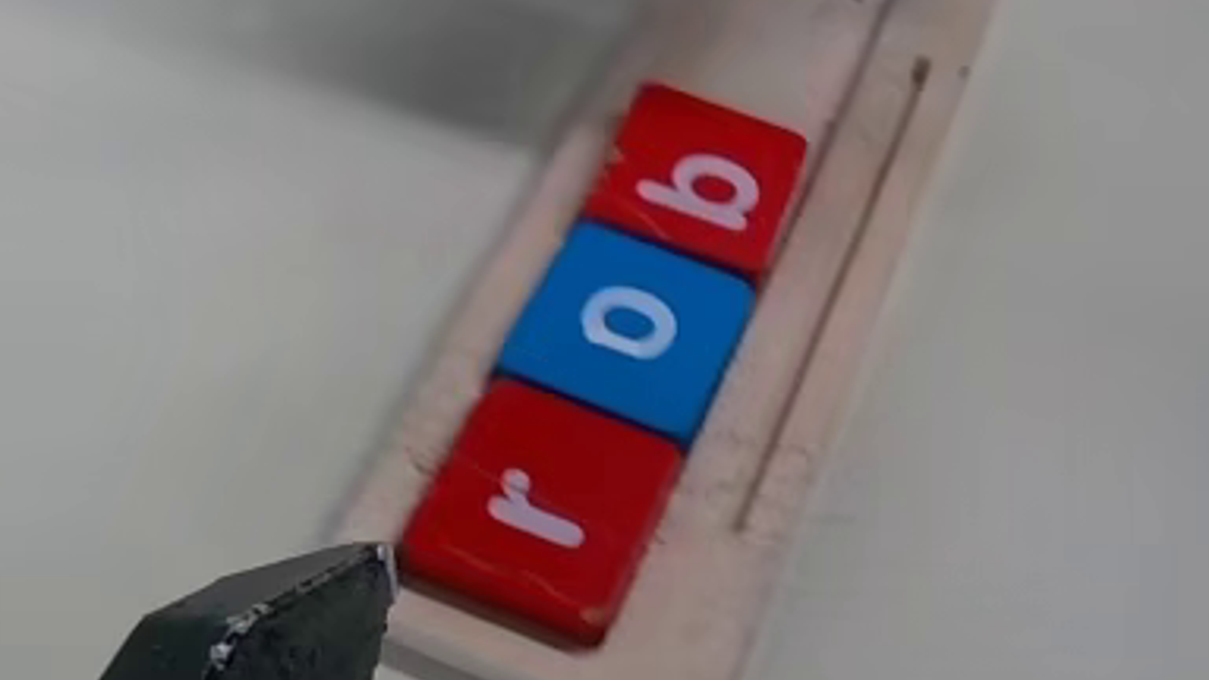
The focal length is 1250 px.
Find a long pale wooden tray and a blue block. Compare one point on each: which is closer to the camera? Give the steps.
Long pale wooden tray: at (801, 20), depth ≈ 23.3 cm
Blue block: at (631, 328), depth ≈ 19.3 cm
Compare the depths: 19.3 < 23.3
Answer: blue block
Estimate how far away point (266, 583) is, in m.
0.09
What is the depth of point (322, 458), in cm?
17.8
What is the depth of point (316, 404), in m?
0.18
